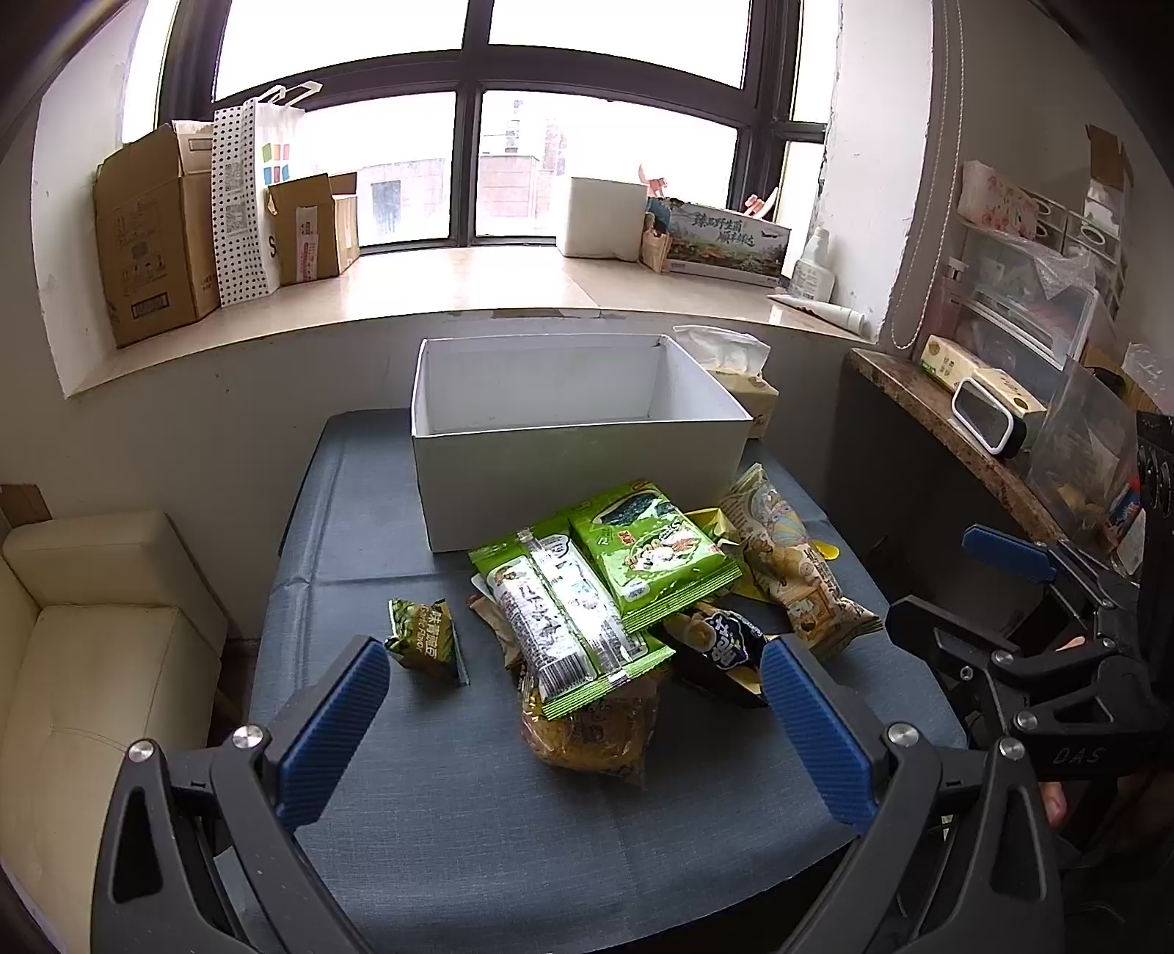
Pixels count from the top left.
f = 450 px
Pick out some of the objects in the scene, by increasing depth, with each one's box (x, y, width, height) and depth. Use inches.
- green snack bag: [470, 517, 204, 202], 9.8 in
- bread in plastic wrapper: [519, 665, 149, 123], 10.2 in
- green snack bag: [570, 481, 171, 151], 11.1 in
- small green snack packet: [384, 599, 76, 86], 11.3 in
- white open box: [412, 333, 339, 219], 12.7 in
- beige snack bag: [721, 464, 161, 196], 13.5 in
- brown cardboard box: [709, 371, 70, 68], 21.2 in
- brown cardboard box: [269, 172, 90, 114], 23.6 in
- clear plastic bottle: [789, 227, 46, 75], 29.4 in

